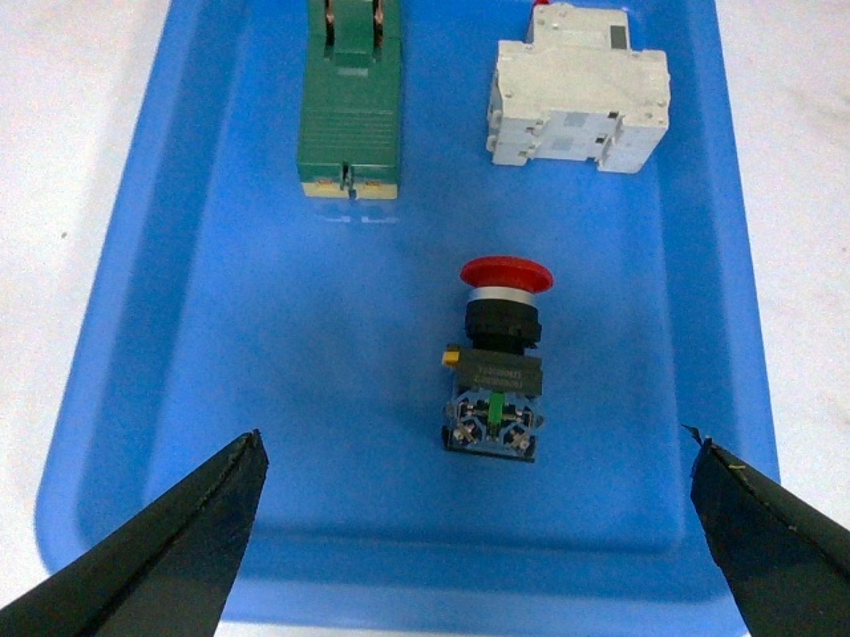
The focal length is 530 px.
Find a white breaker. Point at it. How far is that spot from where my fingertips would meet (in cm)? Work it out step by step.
Where the fingertips would meet: pixel (471, 437), depth ≈ 10.2 cm
White breaker: pixel (578, 105), depth ≈ 22.6 cm
Ahead = object depth − fingertip depth = 22.6 − 10.2 = 12.4 cm
Right of the fingertips ≈ 5.7 cm
Down from the fingertips ≈ -11.6 cm
Straight-line distance = √(ahead² + right² + down²) = √(12.4² + 5.7² + (-11.6)²) = 17.9 cm
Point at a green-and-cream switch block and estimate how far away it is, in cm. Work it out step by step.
Position in the image: (349, 113)
Edge pixels: (303, 96), (402, 100)
Size in pixels = √((402 − 303)² + (100 − 96)²) = 99 px
True size ≈ 4.3 cm
Distance from the camera = focal length × true size ÷ size in pixels = 530 × 4.3 ÷ 99 = 23.0 cm
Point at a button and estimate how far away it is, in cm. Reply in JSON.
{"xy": [498, 370], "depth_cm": 19.3}
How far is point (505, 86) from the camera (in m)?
0.23
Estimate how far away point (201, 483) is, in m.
0.08
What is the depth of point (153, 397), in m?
0.21
